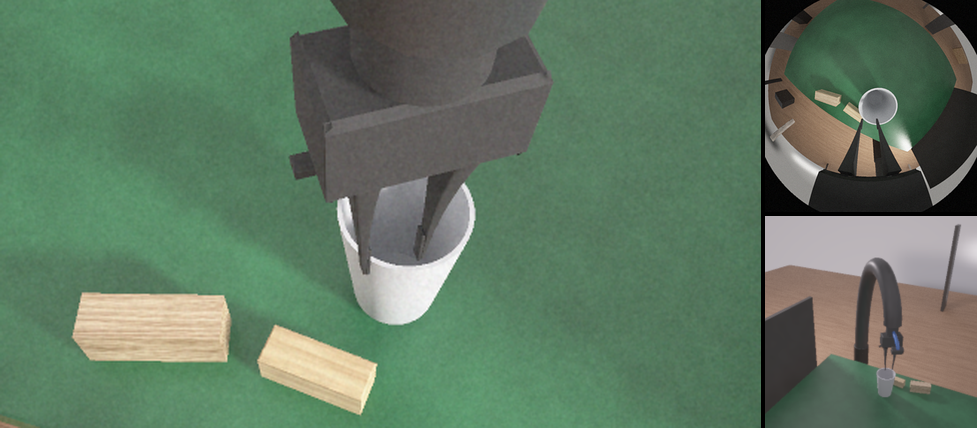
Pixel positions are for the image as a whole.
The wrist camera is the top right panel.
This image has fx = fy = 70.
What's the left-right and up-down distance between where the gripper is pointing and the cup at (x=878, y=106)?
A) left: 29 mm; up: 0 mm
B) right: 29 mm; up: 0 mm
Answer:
B)
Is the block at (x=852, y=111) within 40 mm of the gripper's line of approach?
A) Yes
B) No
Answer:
B)
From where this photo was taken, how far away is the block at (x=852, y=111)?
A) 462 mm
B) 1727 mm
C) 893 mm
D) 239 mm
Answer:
D)
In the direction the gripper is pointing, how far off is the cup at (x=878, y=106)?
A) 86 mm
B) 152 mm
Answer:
A)
